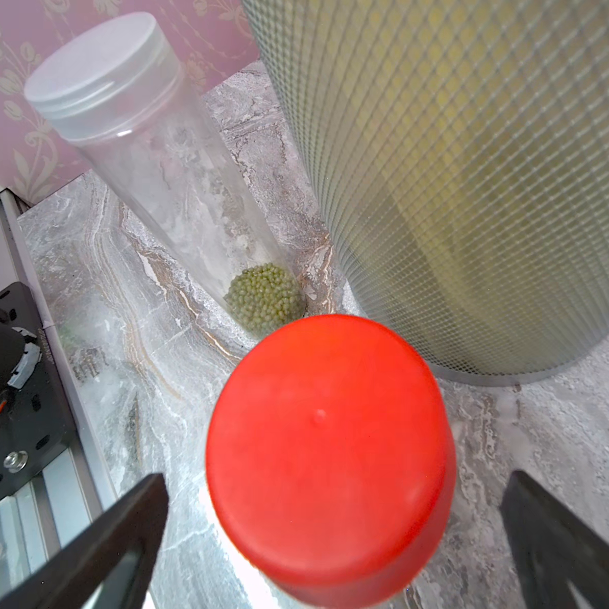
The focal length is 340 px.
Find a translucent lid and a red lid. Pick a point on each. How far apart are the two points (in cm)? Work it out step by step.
Translucent lid: at (105, 71), depth ≈ 12.0 cm
Red lid: at (330, 436), depth ≈ 8.5 cm
Offset in the image plane ≈ 13.1 cm
Depth offset = 12.0 - 8.5 = 3.5 cm
Straight-line distance = √(offset in the image plane² + depth offset²) = √(13.1² + 3.5²) = 13.6 cm
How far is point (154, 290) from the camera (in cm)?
31.7
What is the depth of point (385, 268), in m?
0.149
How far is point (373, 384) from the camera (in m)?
0.090
